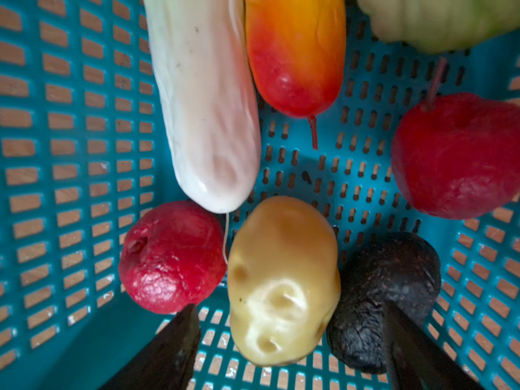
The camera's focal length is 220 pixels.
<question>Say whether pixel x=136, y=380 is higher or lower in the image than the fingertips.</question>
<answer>lower</answer>
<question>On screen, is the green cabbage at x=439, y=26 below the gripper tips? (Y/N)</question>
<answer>N</answer>
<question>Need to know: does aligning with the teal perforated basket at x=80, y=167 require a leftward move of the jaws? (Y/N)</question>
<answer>Y</answer>
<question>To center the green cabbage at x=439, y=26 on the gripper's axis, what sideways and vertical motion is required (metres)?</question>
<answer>0.058 right, then 0.101 up</answer>
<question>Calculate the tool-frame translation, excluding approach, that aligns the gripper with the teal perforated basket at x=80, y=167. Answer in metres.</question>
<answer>0.101 left, then 0.048 up</answer>
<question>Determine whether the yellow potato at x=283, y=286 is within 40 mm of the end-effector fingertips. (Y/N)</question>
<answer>Y</answer>
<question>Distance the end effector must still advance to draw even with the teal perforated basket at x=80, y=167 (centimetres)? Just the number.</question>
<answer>3.9</answer>
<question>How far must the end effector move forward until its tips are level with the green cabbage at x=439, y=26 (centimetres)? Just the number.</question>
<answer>3.7</answer>
